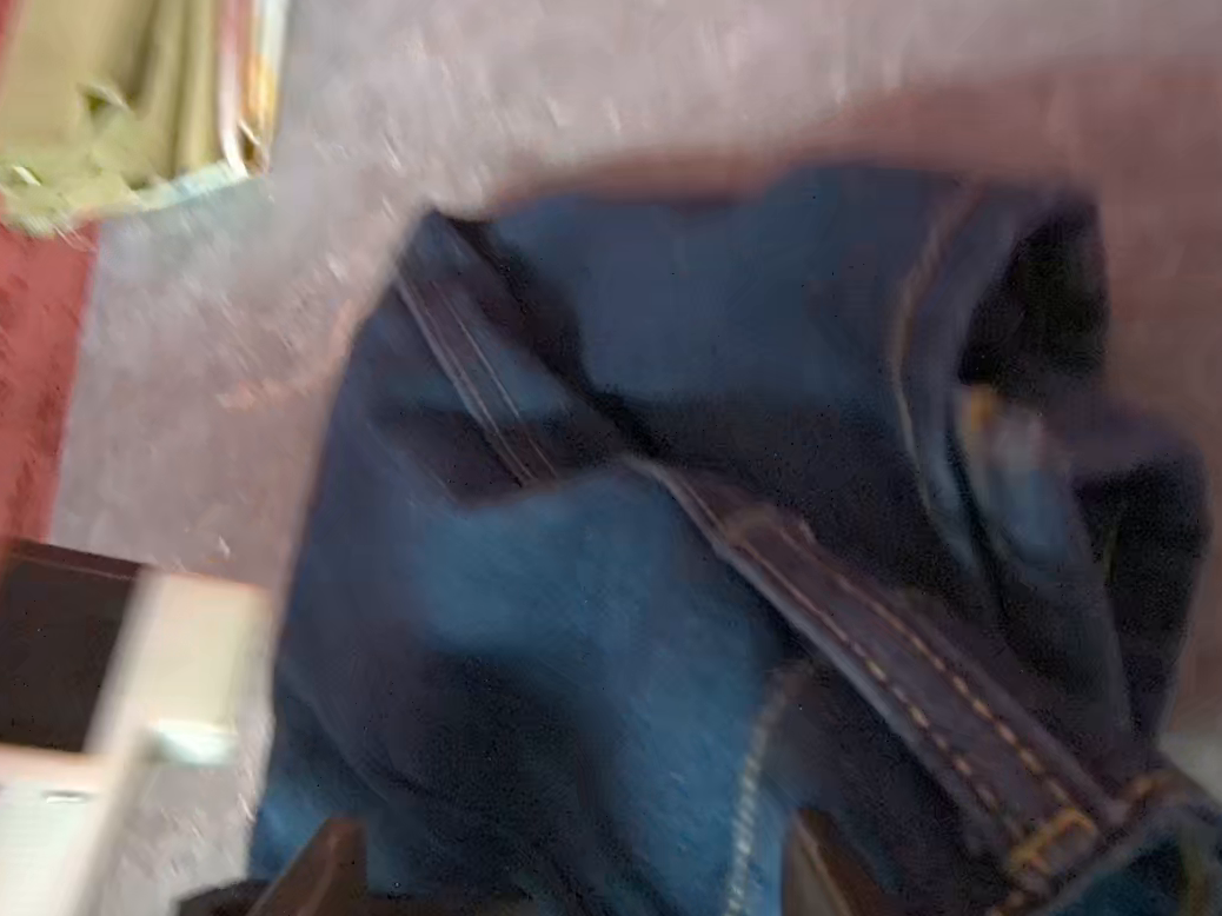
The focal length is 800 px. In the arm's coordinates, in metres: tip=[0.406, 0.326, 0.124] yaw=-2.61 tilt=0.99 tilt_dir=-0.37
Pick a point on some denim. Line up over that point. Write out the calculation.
Denim: at (752, 542)
Where the gripper would land: (758, 788)
Offset right in the picture ≈ 0.003 m
Offset up in the picture ≈ 0.037 m
Picture right, in the arm's axes = (cos(yaw), sin(yaw)) = (cos(-2.61), sin(-2.61)) = (-0.862, -0.507)
Picture up, in the arm's axes = (-sin(yaw), cos(yaw)) = (0.507, -0.862)
Move = offset right · picture right + offset up · picture up = 0.003 · (-0.862, -0.507) + 0.037 · (0.507, -0.862) = (0.016, -0.033) m
Goal = tip + move = (0.406, 0.326) + (0.016, -0.033) = (0.422, 0.293) m
Length of the move = √(0.016² + (-0.033)²) = 0.037 m
Lined up already (within 0.02 m)? 0.037 ≥ 0.02, so no
